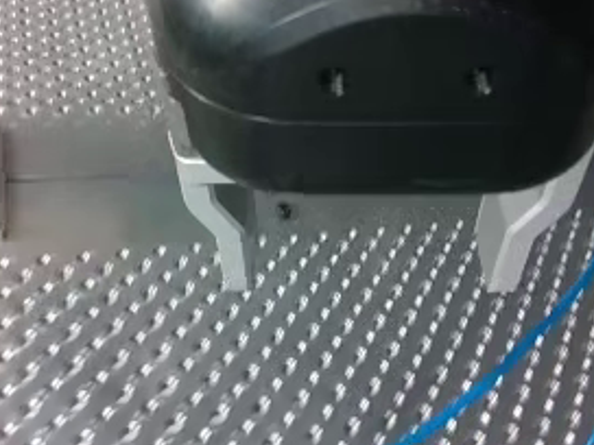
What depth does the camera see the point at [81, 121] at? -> 0.455 metres
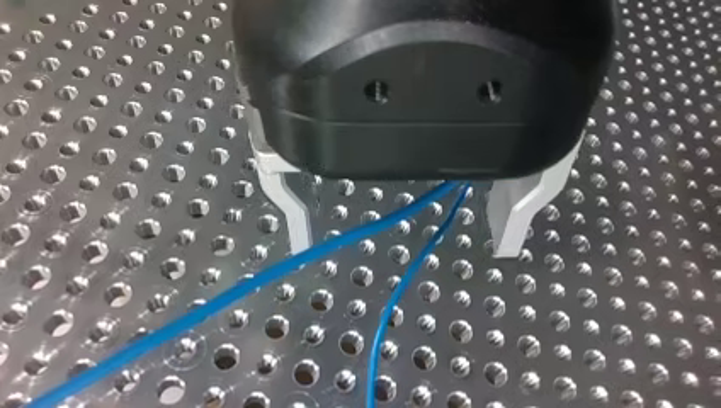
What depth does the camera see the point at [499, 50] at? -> 0.071 metres
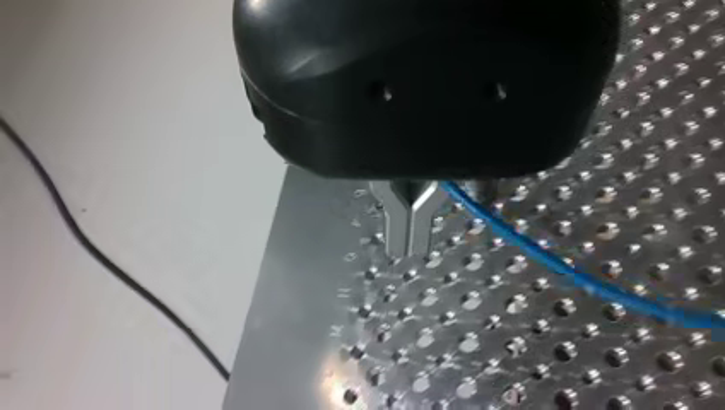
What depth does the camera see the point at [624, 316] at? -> 0.226 metres
